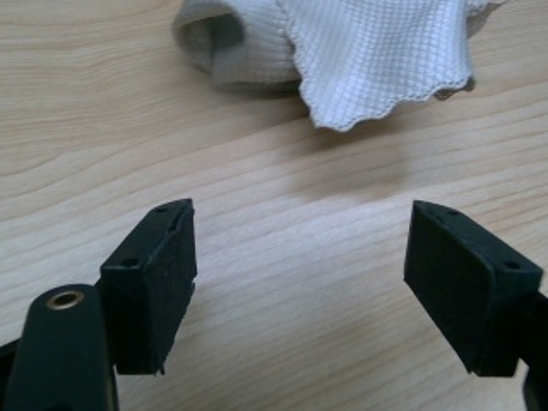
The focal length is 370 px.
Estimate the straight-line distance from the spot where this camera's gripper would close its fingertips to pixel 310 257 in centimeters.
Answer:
1.7

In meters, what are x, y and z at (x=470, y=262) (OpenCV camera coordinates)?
(0.038, 0.011, 0.073)

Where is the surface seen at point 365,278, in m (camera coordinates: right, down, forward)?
(0.031, 0.024, 0.125)

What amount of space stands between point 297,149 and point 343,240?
4.3 centimetres

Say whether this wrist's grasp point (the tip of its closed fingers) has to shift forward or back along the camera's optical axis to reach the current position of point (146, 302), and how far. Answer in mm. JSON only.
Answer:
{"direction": "back", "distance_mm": 47}

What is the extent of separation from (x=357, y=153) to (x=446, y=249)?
0.080 meters

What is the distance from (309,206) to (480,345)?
7.7 centimetres

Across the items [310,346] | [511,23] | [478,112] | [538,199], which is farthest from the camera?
[511,23]

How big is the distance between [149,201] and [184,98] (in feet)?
0.175

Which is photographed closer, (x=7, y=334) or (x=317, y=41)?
(x=7, y=334)

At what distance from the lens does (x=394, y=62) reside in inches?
5.22

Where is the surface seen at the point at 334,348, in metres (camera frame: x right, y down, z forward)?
(0.018, 0.043, 0.111)

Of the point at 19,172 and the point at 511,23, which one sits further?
the point at 511,23

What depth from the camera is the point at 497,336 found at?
0.226 ft

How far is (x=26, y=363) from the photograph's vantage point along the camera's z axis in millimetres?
51

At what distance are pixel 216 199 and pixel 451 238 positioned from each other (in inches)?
3.17

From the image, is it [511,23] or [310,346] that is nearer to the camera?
[310,346]

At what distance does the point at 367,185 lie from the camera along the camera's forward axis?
0.146m

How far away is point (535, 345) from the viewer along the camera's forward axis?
0.213 feet

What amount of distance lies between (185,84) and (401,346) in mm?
134

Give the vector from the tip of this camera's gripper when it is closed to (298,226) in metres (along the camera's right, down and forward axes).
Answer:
(0.002, 0.000, 0.019)

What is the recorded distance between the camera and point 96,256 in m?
0.117

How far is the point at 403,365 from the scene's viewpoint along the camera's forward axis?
11.1 centimetres

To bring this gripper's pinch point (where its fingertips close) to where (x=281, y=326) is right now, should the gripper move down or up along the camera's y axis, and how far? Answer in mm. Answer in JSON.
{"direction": "down", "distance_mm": 29}

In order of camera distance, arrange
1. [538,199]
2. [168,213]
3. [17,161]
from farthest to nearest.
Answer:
[538,199] → [17,161] → [168,213]

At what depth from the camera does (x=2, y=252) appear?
114 mm

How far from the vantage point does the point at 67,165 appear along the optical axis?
13.4 centimetres
